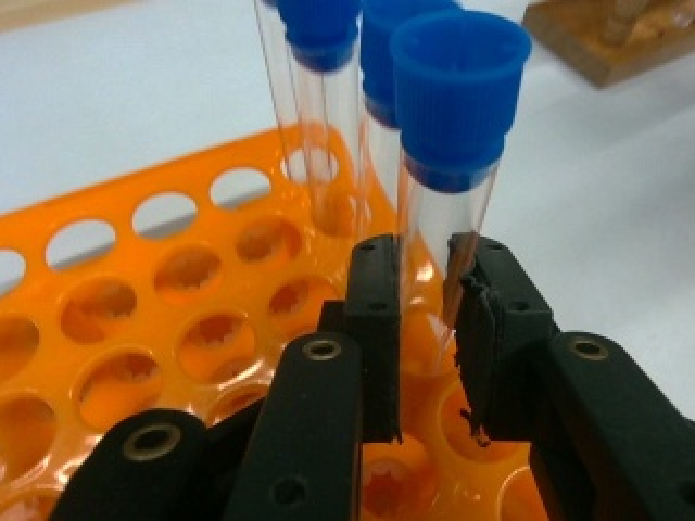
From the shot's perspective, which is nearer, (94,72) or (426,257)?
(426,257)

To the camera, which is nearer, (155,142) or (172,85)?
(155,142)

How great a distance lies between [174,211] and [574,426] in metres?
0.178

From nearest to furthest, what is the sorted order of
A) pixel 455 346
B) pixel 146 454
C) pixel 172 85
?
pixel 146 454
pixel 455 346
pixel 172 85

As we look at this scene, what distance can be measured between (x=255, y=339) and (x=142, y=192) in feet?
0.196

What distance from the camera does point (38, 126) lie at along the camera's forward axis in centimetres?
22.9

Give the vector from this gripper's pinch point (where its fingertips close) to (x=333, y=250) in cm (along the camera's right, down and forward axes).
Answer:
(-2.2, -1.0, 1.4)

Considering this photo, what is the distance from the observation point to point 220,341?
122 millimetres

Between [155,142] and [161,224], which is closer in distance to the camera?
[161,224]

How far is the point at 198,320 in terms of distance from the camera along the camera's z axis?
0.119 metres

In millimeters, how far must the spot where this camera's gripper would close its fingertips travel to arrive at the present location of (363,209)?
25

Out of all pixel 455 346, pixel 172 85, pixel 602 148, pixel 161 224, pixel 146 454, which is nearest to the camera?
pixel 146 454

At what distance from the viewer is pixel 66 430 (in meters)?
0.104

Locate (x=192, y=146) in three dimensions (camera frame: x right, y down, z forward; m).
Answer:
(-0.070, -0.052, 0.221)

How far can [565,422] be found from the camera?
2.44 inches

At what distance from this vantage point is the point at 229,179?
0.211m

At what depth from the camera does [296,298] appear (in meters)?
0.127

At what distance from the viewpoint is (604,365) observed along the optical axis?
0.065 meters

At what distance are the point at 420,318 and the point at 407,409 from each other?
21 millimetres

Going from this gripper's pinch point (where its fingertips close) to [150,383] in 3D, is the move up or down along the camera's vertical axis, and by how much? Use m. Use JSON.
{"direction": "down", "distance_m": 0.021}

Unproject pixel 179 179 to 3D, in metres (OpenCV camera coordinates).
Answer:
(-0.050, -0.024, 0.144)

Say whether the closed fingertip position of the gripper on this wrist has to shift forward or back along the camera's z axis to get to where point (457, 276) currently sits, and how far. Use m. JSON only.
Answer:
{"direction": "back", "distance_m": 0.037}

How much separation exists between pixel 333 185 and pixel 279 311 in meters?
0.037

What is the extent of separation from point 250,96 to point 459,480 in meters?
0.206

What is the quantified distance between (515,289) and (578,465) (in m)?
0.028

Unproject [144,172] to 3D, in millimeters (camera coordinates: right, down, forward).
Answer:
(-60, -26, 145)

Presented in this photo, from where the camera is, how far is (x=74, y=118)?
0.761 feet
